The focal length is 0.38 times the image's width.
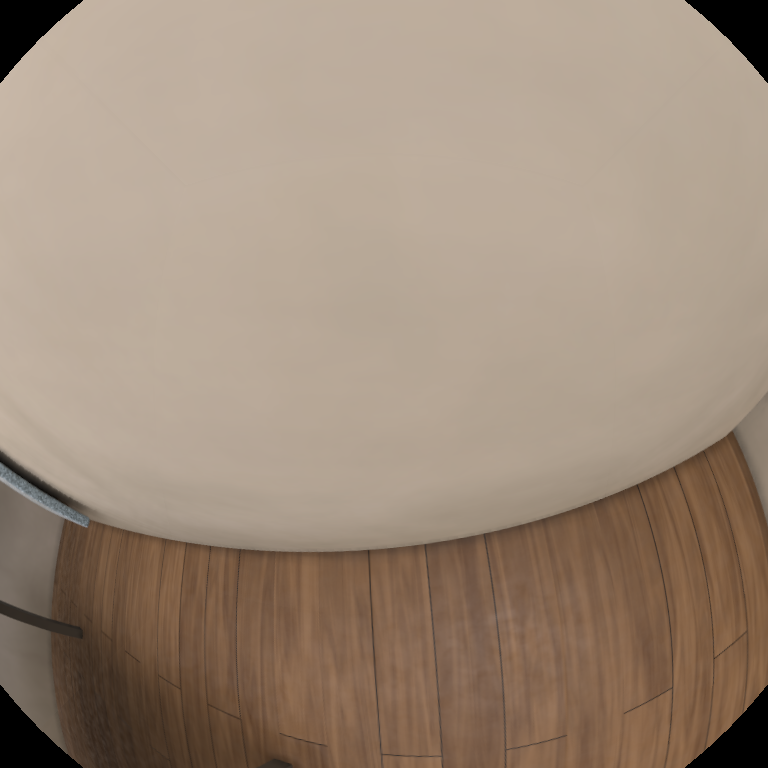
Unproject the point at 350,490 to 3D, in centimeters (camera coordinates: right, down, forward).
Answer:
(-3.4, 10.7, 28.1)

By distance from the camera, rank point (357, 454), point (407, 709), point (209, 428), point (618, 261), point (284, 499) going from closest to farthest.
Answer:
point (618, 261) → point (209, 428) → point (357, 454) → point (284, 499) → point (407, 709)

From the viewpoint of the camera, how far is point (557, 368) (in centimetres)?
15.2

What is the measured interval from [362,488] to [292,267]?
23.1 centimetres

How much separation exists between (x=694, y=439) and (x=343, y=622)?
873mm

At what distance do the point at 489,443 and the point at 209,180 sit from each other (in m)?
0.235

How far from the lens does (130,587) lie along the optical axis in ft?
2.247

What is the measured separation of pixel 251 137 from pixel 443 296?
92mm

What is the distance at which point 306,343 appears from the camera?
129 mm

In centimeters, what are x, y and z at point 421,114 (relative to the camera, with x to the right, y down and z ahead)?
(1.1, -7.9, 6.0)

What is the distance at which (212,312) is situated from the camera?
0.363 ft

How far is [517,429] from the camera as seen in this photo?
0.205 m

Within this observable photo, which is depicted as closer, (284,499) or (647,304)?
(647,304)

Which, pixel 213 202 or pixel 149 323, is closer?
pixel 213 202

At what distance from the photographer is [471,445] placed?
0.218 metres

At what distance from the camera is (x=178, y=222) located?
77 mm

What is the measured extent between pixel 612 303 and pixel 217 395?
22.4 centimetres

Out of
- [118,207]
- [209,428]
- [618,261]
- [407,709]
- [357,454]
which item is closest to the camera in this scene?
[118,207]

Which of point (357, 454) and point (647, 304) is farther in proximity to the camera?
point (357, 454)

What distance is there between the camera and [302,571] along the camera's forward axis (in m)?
0.644

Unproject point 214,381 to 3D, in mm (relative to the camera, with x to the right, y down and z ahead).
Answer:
(-94, -1, 145)

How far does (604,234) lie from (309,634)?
0.862 meters

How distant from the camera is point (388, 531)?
0.460 m
